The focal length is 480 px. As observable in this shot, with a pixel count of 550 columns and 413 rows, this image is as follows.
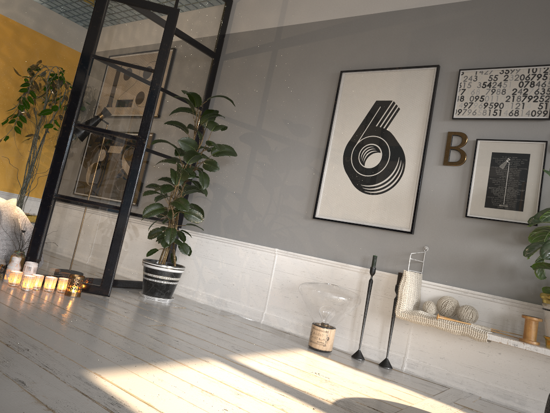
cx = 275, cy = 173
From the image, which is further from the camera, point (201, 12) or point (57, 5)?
point (57, 5)

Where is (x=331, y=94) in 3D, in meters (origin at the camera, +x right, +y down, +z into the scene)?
(0.47, -0.66, 3.96)

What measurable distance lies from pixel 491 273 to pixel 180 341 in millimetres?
1919

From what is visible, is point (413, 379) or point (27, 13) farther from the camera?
point (27, 13)

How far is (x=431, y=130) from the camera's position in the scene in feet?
11.1

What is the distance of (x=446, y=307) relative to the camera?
2.91 m

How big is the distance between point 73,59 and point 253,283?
4284 millimetres

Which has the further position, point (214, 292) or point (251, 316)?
point (214, 292)

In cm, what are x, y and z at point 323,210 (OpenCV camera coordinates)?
(38, 29, 371)

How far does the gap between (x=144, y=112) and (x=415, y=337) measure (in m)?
2.55

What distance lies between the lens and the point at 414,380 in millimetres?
2884

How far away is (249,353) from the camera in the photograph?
2.71 meters

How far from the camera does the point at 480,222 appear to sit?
3049 mm

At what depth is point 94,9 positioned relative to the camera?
12.2 feet

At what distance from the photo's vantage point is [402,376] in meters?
2.93

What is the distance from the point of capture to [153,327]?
2.86m

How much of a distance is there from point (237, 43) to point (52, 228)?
96.7 inches

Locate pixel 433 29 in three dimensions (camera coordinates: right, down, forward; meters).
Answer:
(1.19, -1.08, 3.55)

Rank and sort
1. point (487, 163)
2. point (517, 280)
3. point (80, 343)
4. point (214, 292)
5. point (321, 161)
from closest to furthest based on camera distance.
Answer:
point (80, 343) < point (517, 280) < point (487, 163) < point (321, 161) < point (214, 292)

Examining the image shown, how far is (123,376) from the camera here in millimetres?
1901

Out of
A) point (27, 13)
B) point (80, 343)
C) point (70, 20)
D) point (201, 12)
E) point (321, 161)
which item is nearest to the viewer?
point (80, 343)

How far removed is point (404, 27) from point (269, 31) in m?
1.36

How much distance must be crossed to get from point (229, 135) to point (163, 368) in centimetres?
270
